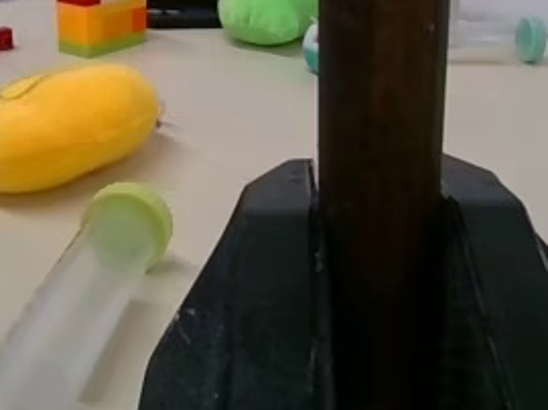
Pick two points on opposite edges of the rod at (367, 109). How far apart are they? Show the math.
Real span ≈ 1.2 cm
Opposite edges: (319, 109), (443, 109)
Span in the image = 443 - 319 = 124 px
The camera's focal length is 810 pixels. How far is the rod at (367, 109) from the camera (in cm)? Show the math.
Distance from the camera = focal length · real span / span in the image = 810 · 1.2 / 124 = 7.8 cm
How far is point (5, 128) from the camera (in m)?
0.390
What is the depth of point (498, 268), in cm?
6.9
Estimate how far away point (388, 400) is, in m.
0.081
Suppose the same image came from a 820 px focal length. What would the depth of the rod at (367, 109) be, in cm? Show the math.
Distance from the camera = focal length · real span / span in the image = 820 · 1.2 / 124 = 7.9 cm
